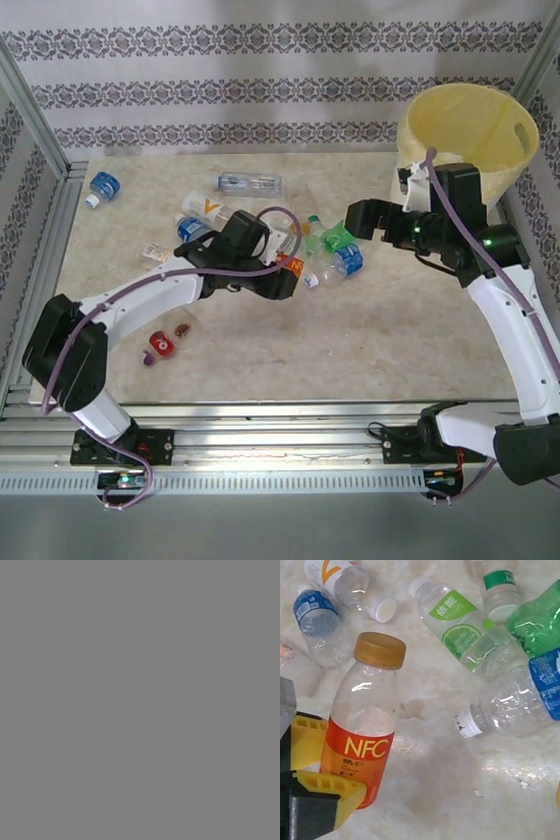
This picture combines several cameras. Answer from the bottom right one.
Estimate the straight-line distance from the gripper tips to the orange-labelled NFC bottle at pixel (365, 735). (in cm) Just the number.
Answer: 17.3
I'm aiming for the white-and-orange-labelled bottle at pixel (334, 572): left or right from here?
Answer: left
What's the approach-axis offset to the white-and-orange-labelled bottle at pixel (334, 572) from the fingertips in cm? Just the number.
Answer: 43.6
